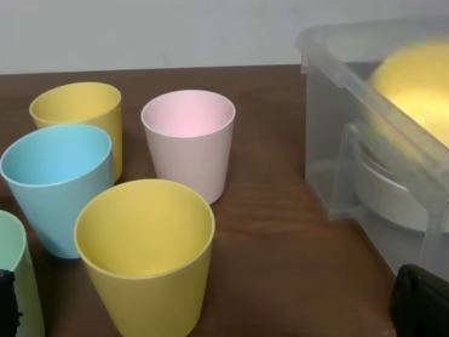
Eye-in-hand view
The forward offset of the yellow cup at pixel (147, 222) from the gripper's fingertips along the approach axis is 135 mm.
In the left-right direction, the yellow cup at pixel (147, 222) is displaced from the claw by 31 mm to the left.
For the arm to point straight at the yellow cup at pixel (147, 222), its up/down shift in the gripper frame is 81 mm down.
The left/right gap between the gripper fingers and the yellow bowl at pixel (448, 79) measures 195 mm to the right.
